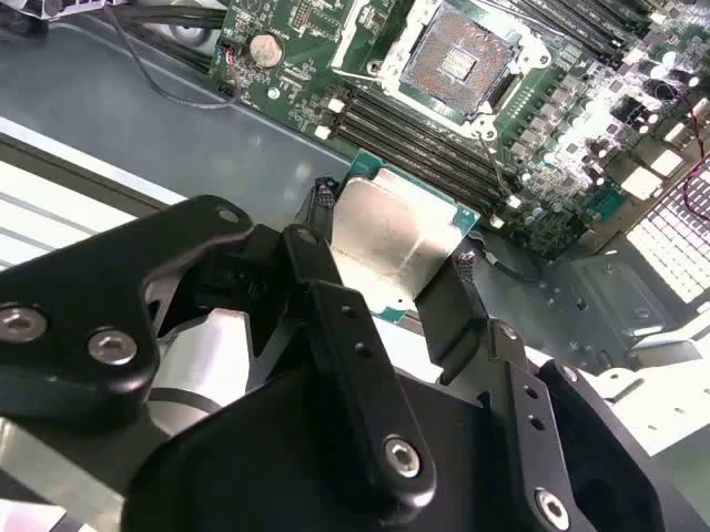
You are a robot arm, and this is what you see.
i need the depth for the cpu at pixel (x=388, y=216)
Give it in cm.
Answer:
around 14.5 centimetres
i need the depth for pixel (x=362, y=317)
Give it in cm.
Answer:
around 9.0 centimetres
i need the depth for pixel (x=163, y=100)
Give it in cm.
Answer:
around 25.9 centimetres
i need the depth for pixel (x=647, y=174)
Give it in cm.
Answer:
around 29.4 centimetres
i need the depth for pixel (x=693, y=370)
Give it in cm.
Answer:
around 23.5 centimetres
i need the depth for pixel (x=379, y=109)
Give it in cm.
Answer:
around 29.9 centimetres
